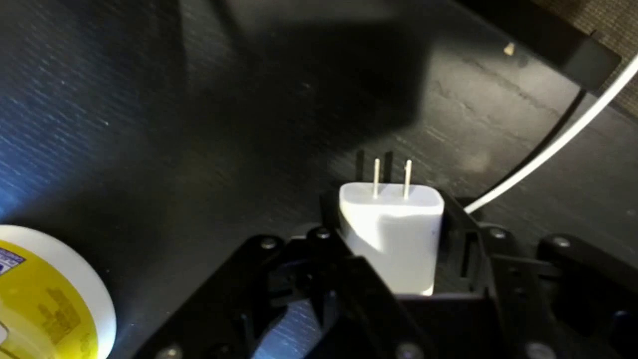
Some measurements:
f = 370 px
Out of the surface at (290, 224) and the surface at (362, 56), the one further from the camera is the surface at (290, 224).
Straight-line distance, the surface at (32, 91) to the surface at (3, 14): 35 mm.
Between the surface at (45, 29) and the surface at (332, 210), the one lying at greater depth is the surface at (45, 29).
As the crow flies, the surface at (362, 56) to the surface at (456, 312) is 109 mm.
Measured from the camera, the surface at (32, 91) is 181 mm away.
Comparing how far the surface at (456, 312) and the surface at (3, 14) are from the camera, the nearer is the surface at (456, 312).
